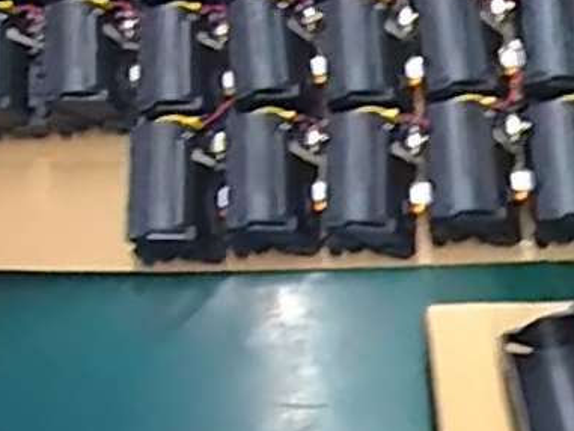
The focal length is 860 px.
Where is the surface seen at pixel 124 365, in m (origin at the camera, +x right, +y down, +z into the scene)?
(-0.085, 0.078, 0.441)

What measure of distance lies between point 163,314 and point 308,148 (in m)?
0.115

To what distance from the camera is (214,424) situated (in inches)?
16.99

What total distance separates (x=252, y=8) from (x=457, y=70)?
111mm

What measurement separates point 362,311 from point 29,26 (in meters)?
0.235

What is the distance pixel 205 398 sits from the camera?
436 millimetres

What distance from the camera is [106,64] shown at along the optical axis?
44.9cm

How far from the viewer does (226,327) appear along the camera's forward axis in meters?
0.443

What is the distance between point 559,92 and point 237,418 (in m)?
0.227

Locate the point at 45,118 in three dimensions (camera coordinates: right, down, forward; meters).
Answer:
(-0.130, -0.053, 0.453)

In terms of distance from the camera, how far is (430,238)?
0.443 meters

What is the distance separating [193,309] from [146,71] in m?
0.127

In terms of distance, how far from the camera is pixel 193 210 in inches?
16.30

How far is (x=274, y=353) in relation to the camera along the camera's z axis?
1.435 feet

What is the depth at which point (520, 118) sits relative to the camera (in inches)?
17.48

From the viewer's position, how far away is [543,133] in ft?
1.419

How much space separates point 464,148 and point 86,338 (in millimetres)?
215

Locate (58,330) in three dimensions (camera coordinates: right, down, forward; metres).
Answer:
(-0.120, 0.061, 0.442)
